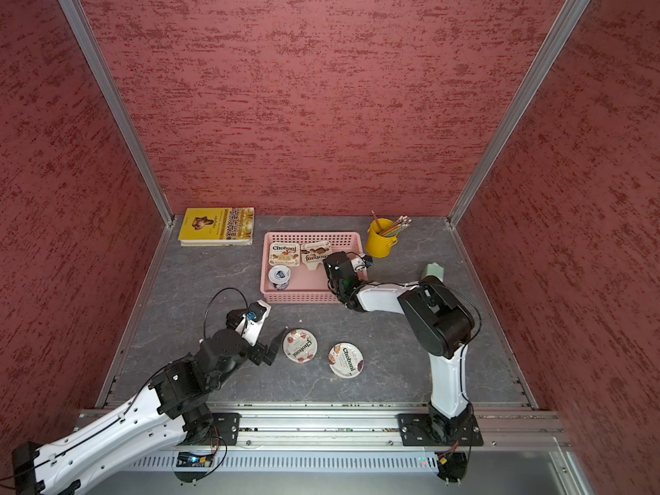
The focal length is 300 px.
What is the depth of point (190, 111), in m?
0.92
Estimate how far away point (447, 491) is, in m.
1.15
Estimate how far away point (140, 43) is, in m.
0.78
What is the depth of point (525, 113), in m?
0.89
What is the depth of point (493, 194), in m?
1.03
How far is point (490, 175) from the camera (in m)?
1.05
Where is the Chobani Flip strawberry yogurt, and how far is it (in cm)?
(280, 253), 106.2 cm
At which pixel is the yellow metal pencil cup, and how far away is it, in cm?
(378, 245), 106.1 cm
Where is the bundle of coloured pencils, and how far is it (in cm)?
(402, 222), 99.2 cm
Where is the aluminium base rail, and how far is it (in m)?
(266, 428), 0.769 m
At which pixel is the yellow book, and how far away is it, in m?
(200, 226), 1.151 m
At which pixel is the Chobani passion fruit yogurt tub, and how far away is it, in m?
(346, 359), 0.818 m
